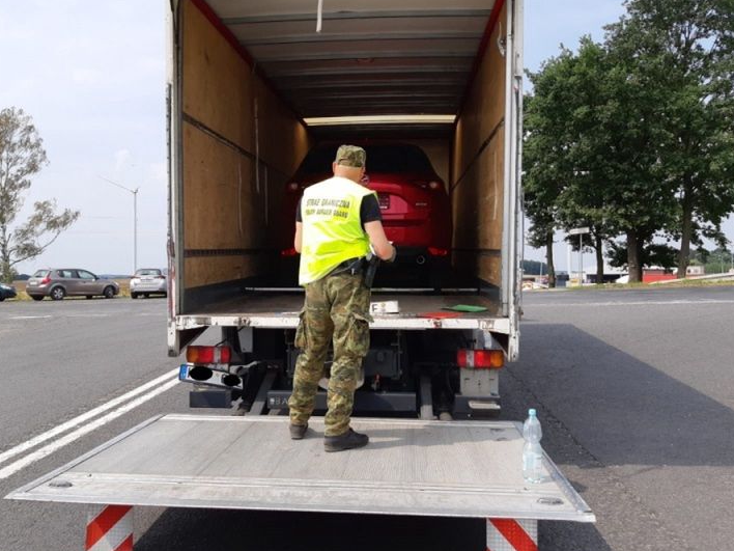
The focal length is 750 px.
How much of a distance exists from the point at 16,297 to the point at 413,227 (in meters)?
32.7

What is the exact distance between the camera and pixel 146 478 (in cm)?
363

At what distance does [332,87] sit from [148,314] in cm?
1272

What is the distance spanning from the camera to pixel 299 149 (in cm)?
1030

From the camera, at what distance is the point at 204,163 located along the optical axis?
6.13 metres

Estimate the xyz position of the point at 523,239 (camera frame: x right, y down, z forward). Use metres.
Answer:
(1.03, -0.24, 4.98)

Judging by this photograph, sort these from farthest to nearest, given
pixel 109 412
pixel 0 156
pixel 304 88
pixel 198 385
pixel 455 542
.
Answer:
1. pixel 0 156
2. pixel 304 88
3. pixel 109 412
4. pixel 198 385
5. pixel 455 542

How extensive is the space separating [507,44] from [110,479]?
12.2ft

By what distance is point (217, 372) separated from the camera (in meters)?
5.64

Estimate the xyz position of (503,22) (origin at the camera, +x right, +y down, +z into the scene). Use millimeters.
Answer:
(1060, -1969, 5844)

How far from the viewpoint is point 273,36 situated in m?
7.08

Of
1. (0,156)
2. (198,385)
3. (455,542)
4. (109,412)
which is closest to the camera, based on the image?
(455,542)

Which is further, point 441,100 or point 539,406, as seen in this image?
point 441,100

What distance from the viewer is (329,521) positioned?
435 centimetres

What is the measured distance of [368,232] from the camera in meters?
4.41

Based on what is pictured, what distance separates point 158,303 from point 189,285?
22.0 m

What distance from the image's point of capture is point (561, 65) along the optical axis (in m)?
38.2

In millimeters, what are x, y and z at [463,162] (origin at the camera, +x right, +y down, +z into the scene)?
(1211, -1412, 9382)

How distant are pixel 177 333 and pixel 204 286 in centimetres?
93

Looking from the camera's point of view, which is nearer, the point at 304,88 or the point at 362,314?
the point at 362,314

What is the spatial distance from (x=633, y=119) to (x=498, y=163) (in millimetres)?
33692

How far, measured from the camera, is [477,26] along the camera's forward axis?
270 inches
